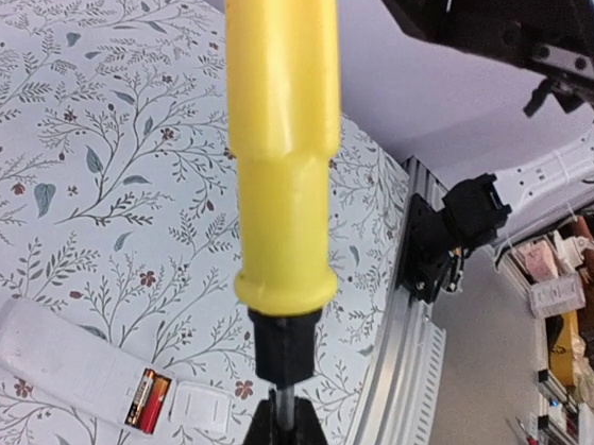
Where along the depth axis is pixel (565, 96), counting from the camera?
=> Estimated at 170 millimeters.
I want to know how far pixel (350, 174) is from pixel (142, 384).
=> approx 395 millimeters
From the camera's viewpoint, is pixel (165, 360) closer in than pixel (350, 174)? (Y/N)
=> Y
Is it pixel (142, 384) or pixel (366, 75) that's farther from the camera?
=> The farther one is pixel (366, 75).
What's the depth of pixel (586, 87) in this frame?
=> Its depth is about 119 millimeters.
